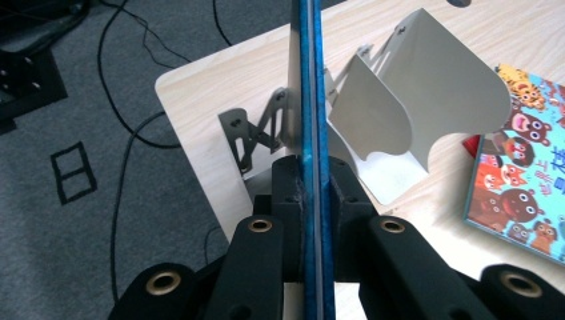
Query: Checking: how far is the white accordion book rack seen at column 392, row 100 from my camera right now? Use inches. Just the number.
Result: 10.4
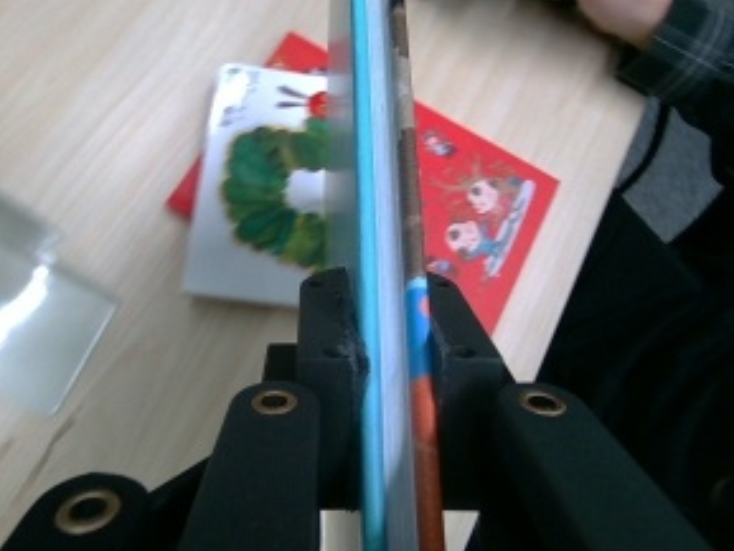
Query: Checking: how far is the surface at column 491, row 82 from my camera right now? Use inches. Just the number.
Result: 18.6
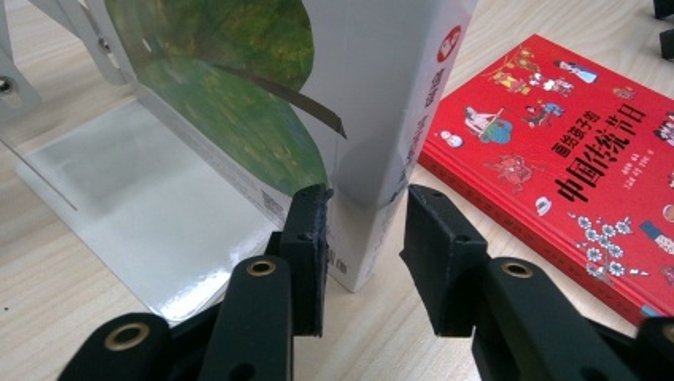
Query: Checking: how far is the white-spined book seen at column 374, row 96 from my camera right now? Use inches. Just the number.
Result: 2.7
